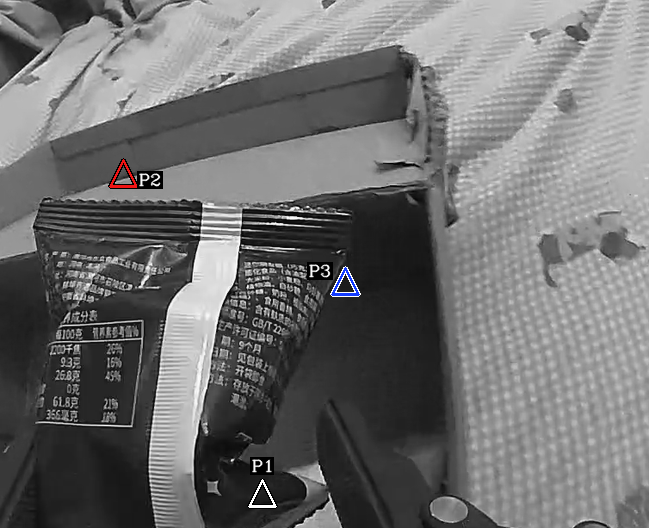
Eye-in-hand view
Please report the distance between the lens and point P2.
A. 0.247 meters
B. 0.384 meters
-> B. 0.384 meters
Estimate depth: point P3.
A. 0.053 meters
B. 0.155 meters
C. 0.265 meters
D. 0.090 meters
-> C. 0.265 meters
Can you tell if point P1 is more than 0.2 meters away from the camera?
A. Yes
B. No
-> B. No
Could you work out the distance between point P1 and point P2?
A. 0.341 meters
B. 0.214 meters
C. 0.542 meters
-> A. 0.341 meters
